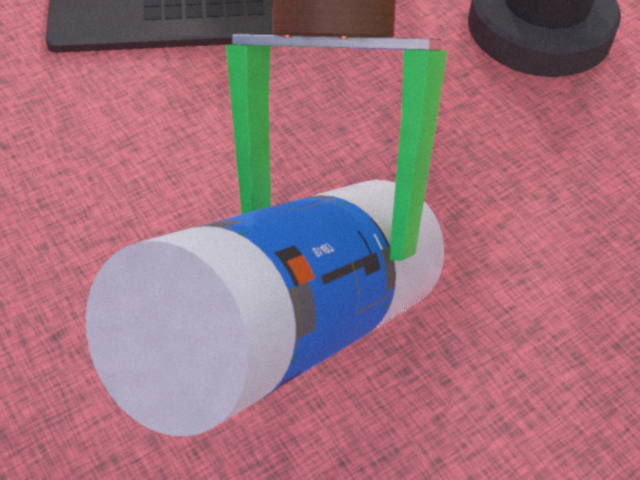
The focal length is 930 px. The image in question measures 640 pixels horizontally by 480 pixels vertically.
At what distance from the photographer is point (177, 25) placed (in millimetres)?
850

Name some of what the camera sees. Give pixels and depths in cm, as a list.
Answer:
- bottle [250,303]: 39.2 cm

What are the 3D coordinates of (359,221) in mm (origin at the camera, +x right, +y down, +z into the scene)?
(22, -10, 508)

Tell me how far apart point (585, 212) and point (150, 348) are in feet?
1.472

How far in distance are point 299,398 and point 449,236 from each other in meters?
0.185

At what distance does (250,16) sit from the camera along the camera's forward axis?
0.862 metres

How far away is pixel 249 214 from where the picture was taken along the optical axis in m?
0.466

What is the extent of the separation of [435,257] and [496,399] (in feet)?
0.419

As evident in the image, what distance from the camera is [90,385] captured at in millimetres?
632

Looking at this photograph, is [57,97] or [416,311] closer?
[416,311]

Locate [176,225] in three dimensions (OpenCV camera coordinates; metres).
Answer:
(-0.111, -0.011, 0.721)

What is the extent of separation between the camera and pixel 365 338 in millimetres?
664

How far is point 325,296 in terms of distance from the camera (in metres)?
0.446

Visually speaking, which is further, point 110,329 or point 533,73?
point 533,73

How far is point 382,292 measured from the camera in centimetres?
50.6

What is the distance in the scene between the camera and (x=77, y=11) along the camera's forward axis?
85.6 centimetres

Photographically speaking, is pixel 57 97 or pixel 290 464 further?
pixel 57 97

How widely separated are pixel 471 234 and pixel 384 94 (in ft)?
0.551
